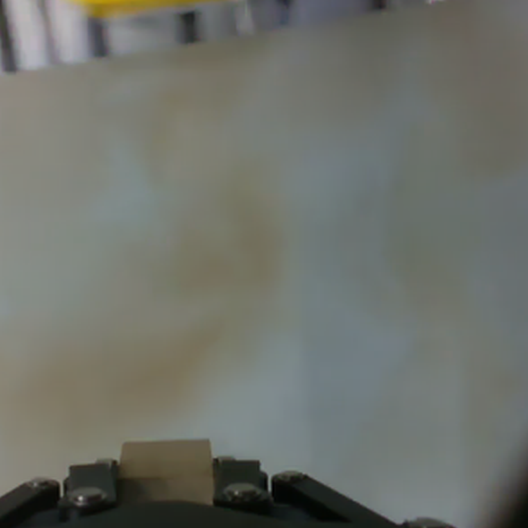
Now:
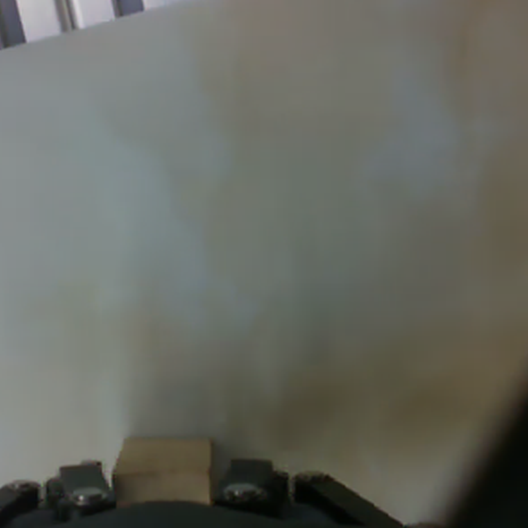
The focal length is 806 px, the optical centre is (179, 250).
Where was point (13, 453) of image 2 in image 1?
out of view
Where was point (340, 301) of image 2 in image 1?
[64, 310]
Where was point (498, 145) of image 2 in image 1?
[180, 208]
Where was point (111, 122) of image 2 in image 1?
out of view
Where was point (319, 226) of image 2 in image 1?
[51, 254]
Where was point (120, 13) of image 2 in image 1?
out of view
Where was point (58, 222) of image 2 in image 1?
out of view
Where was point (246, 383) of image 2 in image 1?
out of view
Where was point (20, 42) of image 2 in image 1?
out of view
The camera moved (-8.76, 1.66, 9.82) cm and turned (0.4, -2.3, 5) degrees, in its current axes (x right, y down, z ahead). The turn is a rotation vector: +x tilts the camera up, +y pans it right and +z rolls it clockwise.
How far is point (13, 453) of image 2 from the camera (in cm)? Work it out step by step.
Same point in image 1: out of view, so can't triangulate
Depth by eye ≈ 28.1 cm
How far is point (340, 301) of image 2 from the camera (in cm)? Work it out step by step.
Same point in image 1: (64, 310)
Lens distortion: small
With the camera's turn undone = (64, 310) rotated by (-0.4, 2.3, -5) degrees = (103, 324)
Shift in x = 103 - 340 = -237 px
Pixels from centre = 103 - 179 = -76 px
Depth = (focal length · move right - pixels from centre · move ahead) / shift = (806 · (-8.76) - (-76) · 9.82) / (-237) = (-7060.56 - (-746.32)) / (-237) = -6314.24 / (-237) = 26.6 cm
